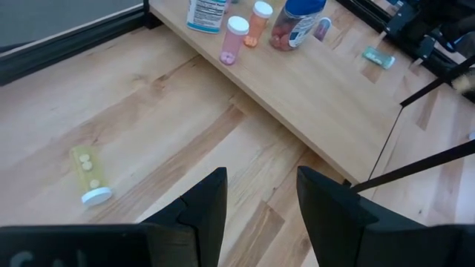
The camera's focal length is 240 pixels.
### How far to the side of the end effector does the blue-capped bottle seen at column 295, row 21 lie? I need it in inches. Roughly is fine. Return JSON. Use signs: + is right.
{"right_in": 3}

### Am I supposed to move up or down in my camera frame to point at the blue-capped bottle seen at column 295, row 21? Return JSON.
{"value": "up"}

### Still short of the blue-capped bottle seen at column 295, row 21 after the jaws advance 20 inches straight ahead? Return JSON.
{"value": false}

